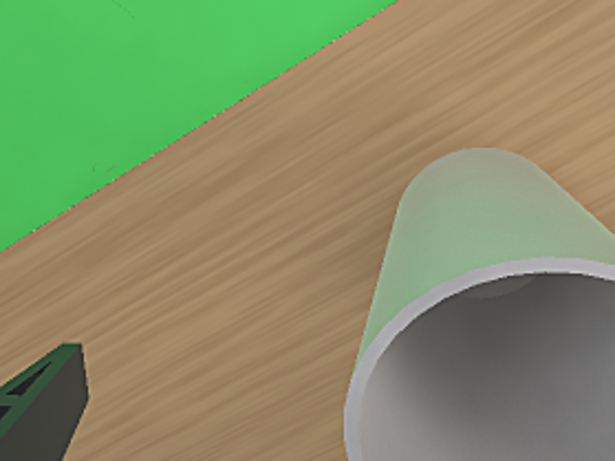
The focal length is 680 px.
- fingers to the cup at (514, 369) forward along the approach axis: 71 mm
